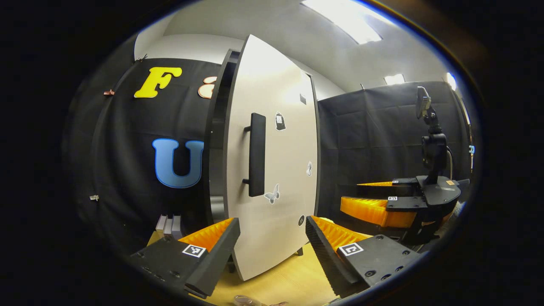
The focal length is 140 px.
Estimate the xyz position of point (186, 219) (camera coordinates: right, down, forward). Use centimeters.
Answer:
(-49.2, 42.8, 60.0)

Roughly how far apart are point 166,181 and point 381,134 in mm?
1675

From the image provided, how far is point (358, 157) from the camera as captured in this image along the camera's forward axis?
1.066 m

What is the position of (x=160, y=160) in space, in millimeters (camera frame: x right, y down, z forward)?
(-599, 35, 555)

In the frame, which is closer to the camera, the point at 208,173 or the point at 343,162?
the point at 208,173

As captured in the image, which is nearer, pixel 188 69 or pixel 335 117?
pixel 188 69

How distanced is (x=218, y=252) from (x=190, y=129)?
2.557ft

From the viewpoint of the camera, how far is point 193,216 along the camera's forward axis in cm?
62.8

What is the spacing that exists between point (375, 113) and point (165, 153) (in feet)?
5.678

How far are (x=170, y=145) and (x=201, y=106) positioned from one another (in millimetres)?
334

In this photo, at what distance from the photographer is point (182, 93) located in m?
0.635

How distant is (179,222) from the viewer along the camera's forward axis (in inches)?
14.88

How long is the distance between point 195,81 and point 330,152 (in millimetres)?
1382

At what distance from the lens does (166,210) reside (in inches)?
21.24

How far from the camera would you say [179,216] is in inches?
16.91

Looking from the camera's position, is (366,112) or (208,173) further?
(366,112)

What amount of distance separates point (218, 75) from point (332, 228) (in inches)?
17.99

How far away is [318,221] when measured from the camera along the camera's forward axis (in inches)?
4.97

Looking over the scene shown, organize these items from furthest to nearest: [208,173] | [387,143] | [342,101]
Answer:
[342,101] > [387,143] > [208,173]

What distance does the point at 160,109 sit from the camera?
0.555m

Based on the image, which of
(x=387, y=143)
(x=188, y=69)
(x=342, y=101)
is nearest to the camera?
(x=188, y=69)

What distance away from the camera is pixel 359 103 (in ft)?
3.558

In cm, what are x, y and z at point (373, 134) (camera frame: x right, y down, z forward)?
(93.9, -21.0, 97.7)
